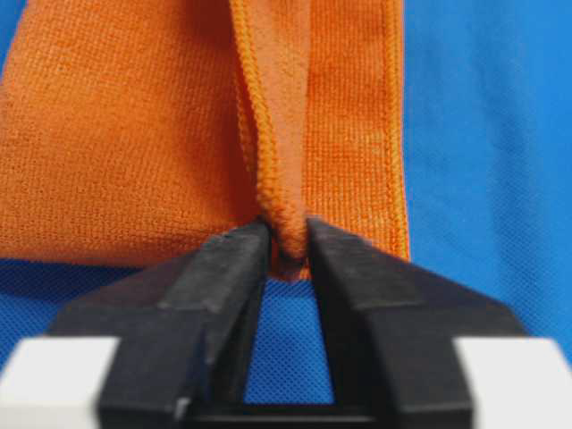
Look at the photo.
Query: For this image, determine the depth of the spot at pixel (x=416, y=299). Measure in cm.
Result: Maybe 9.6 cm.
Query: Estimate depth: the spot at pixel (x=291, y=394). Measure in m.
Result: Somewhere near 0.191 m.
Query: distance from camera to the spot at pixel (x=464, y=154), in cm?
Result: 22.6 cm or so.
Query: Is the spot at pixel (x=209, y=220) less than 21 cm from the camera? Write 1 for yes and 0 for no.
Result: 1
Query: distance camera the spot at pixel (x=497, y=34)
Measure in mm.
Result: Roughly 247 mm from the viewpoint.
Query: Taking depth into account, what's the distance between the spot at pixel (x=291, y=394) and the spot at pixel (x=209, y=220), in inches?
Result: About 2.7 in apart.
